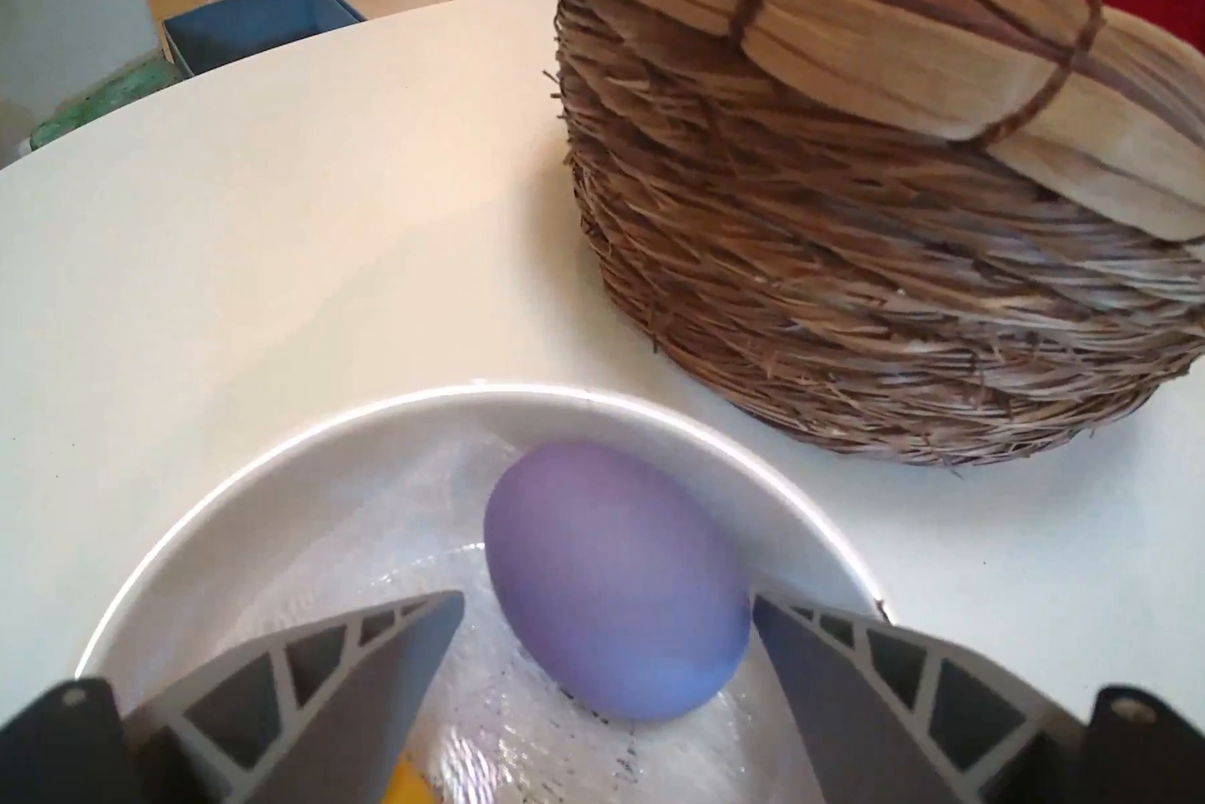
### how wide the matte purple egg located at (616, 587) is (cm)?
Looks like 5.4 centimeters.

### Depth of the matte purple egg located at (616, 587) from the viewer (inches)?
4.3 inches.

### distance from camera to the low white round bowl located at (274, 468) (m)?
0.108 meters, roughly.

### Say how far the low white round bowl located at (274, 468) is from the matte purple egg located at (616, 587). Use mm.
Estimated: 63 millimeters.

